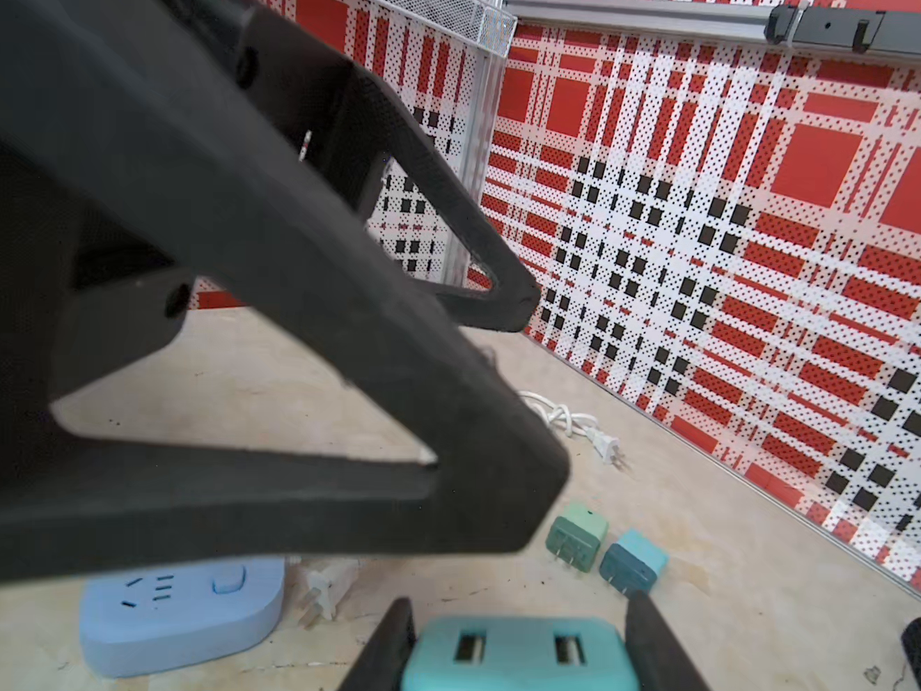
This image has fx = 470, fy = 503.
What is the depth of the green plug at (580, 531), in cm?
38.1
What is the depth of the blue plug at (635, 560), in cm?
37.4
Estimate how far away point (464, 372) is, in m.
0.05
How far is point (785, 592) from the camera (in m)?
0.43
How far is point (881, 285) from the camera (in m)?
0.50
